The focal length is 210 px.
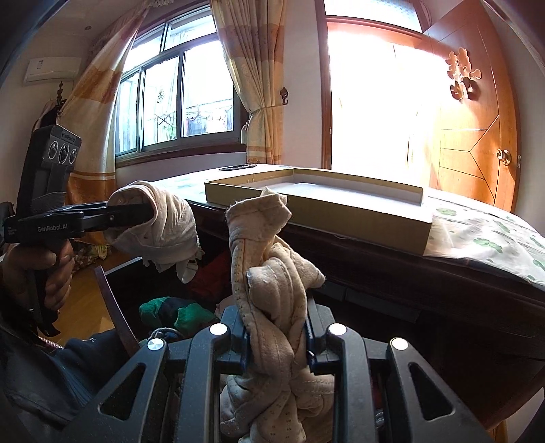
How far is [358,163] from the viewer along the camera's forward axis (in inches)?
52.52

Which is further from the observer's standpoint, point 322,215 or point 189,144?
point 189,144

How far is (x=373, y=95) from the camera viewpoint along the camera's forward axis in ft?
3.612

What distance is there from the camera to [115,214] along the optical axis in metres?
0.131

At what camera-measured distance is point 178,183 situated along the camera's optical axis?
507mm

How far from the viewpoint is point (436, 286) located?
5.33 inches

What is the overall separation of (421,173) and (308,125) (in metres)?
0.921

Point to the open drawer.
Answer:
[115,289]

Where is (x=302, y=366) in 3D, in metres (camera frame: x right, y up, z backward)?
(0.012, -0.057, -0.078)

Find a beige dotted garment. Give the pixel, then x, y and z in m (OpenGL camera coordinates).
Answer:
(269, 282), at (-0.002, -0.020, -0.086)

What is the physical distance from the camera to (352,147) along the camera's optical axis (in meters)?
1.296

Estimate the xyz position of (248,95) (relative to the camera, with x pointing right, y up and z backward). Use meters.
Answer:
(-0.164, 0.856, -1.065)

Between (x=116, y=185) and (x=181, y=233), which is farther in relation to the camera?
(x=116, y=185)

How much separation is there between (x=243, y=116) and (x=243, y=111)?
0.034 meters

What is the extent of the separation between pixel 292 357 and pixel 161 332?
0.188 m

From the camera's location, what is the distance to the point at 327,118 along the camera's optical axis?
1121 millimetres

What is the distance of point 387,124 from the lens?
3.832 feet

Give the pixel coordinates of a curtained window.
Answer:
[177, 101]

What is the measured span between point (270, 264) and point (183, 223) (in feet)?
0.450

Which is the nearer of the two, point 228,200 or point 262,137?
point 228,200
